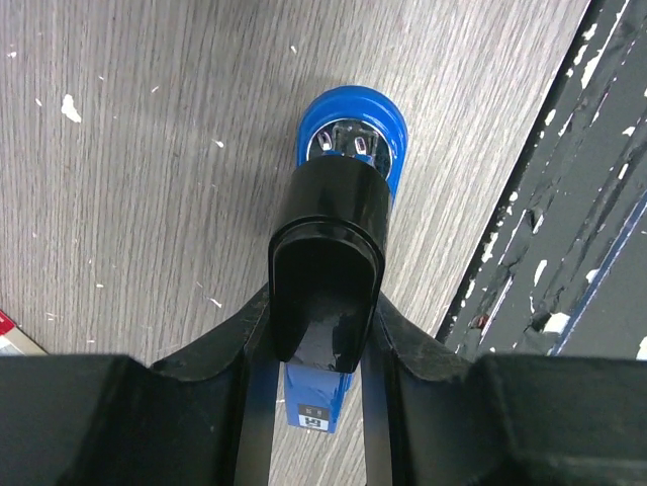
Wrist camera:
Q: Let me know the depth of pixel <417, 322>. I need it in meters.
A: Around 0.206 m
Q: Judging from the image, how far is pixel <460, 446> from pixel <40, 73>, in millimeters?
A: Around 196 mm
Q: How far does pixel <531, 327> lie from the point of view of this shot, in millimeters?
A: Around 208 mm
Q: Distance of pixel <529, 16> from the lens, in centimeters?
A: Around 15.5 cm
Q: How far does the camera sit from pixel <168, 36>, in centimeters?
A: Around 15.6 cm
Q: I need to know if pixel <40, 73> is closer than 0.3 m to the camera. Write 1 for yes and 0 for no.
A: 1
